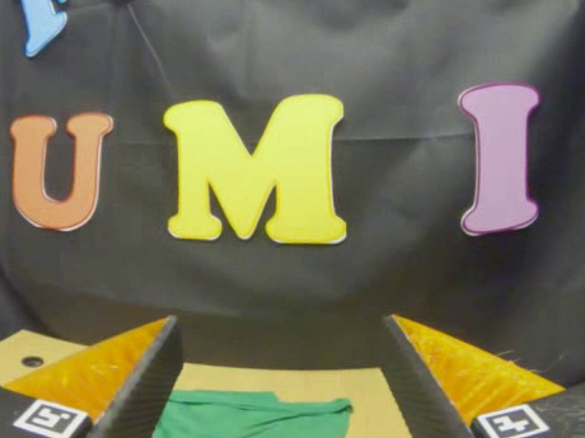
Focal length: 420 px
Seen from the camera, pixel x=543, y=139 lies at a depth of 652 mm.
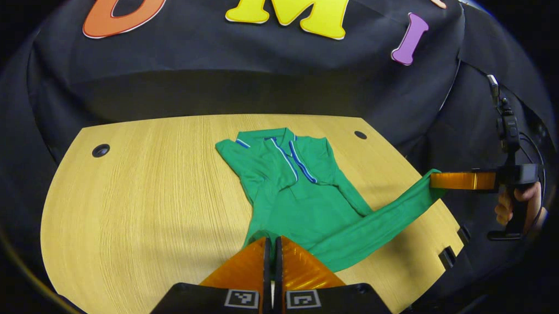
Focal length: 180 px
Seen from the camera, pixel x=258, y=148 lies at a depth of 424 mm.
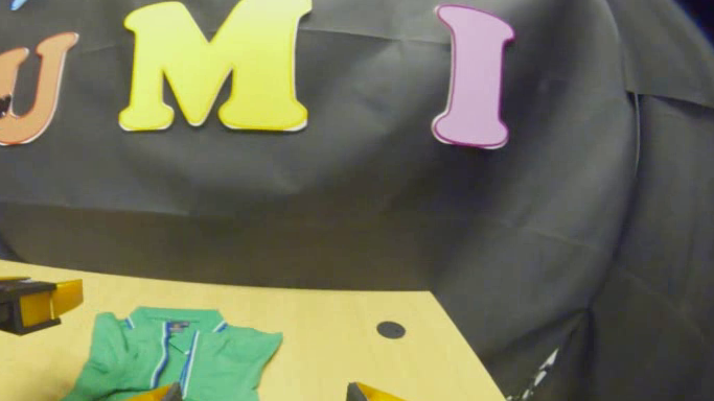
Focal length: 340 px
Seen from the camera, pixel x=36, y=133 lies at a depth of 441 mm.
